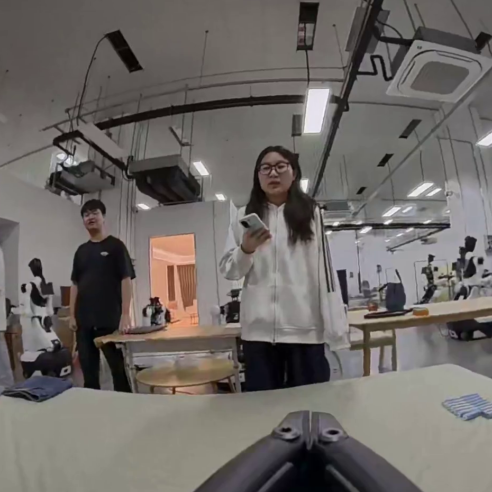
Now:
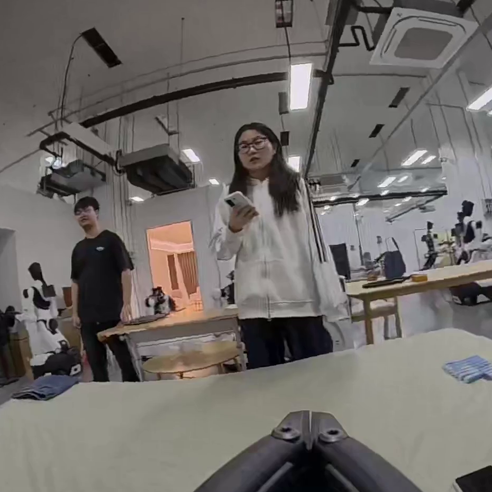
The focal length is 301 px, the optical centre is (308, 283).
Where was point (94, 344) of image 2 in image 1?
[89, 349]
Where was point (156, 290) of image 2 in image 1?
[154, 300]
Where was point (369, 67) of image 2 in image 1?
[384, 97]
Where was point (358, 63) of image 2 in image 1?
[374, 92]
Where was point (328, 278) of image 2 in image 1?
[334, 307]
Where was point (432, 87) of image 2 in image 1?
[444, 120]
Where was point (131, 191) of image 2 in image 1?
[139, 198]
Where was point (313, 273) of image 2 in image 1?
[320, 301]
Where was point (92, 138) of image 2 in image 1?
[106, 140]
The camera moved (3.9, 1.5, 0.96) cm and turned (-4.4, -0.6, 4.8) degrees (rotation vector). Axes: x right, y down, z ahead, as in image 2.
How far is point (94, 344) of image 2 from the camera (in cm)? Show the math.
Match in image 1: (89, 349)
Lens distortion: too large to triangulate
Estimated depth ≈ 195.1 cm
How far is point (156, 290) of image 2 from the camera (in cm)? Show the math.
Match in image 1: (154, 300)
Lens distortion: too large to triangulate
Estimated depth ≈ 386.8 cm
